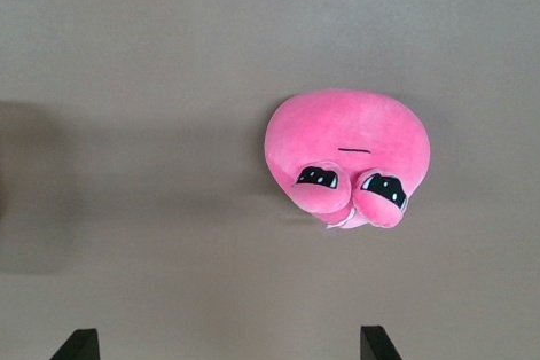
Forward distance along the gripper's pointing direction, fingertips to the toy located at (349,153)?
30.8 centimetres
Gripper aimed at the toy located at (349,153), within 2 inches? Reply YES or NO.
NO
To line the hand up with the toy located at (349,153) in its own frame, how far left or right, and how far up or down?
10.7 centimetres to the right / 4.6 centimetres up
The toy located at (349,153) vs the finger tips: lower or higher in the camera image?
higher
